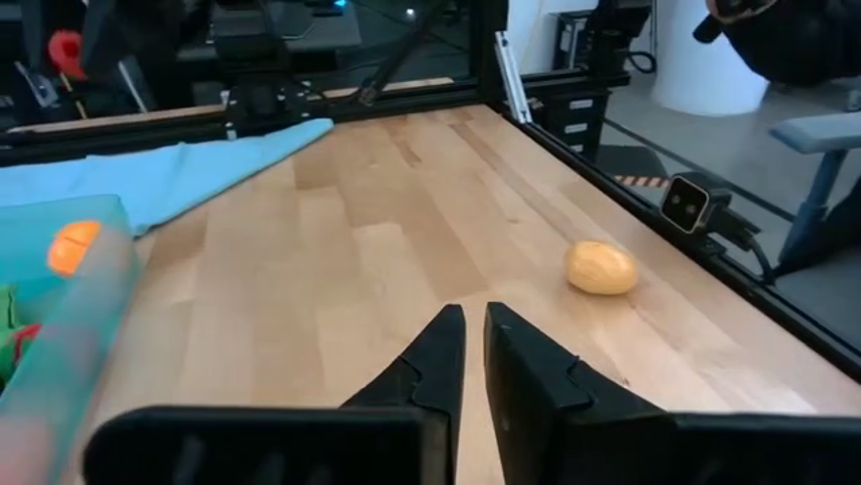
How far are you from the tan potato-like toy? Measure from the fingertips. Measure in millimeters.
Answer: 256 millimeters
